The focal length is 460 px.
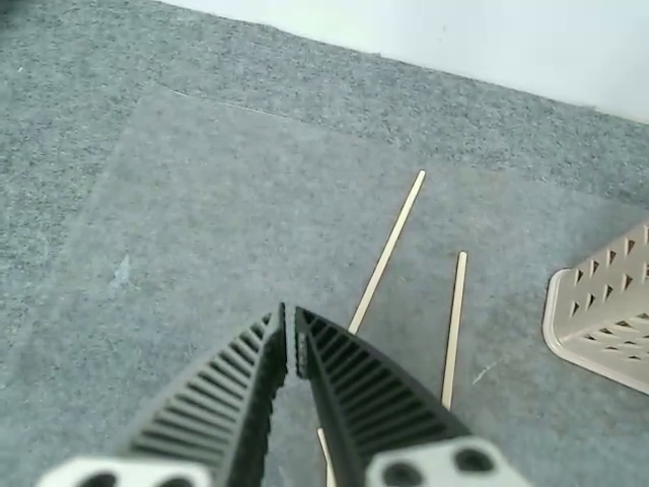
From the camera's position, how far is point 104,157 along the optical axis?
1.129 ft

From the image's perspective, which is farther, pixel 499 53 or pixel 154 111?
pixel 499 53

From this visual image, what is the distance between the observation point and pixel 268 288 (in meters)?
0.318

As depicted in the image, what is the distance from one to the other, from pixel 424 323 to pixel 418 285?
28 mm

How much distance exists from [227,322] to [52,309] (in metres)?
0.109

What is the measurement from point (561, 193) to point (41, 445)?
420 mm

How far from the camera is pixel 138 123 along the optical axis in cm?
36.2

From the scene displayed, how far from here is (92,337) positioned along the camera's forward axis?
0.941 feet

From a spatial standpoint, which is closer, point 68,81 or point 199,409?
point 199,409

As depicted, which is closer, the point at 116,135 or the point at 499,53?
the point at 116,135

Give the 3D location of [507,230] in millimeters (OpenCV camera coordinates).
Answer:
(149, -11, 371)

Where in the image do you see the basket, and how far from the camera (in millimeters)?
[604, 303], 285 millimeters

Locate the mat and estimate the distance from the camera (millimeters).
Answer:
[202,223], 332 millimeters

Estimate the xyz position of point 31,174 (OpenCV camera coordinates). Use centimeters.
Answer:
(-20.9, -5.0, 32.9)

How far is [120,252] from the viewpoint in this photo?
12.34 inches

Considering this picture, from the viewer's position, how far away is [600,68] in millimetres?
414

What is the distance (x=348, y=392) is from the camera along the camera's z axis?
0.095 meters

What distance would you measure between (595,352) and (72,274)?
1.155 ft

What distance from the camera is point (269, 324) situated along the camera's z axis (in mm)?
119
